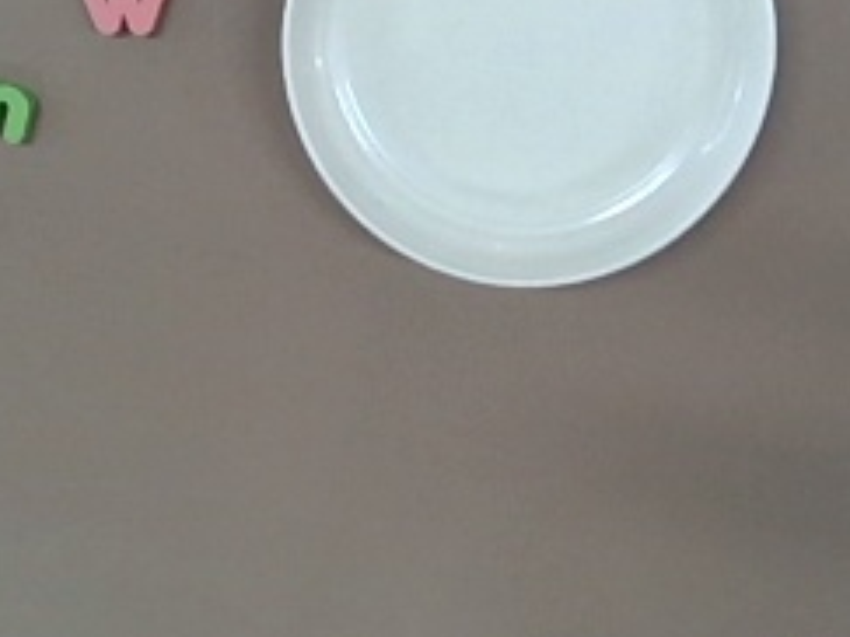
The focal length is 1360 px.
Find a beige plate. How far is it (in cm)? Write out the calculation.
Location: (529, 40)
Edge pixels: (281, 43), (778, 43)
Apparent size = 778 - 281 = 497 px
Physical size: about 20.1 cm
Distance from the camera = focal length * physical size / apparent size = 1360 * 20.1 / 497 = 55.0 cm
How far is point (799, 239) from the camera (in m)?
0.587
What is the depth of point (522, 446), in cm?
61.5
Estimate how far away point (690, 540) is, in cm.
62.3
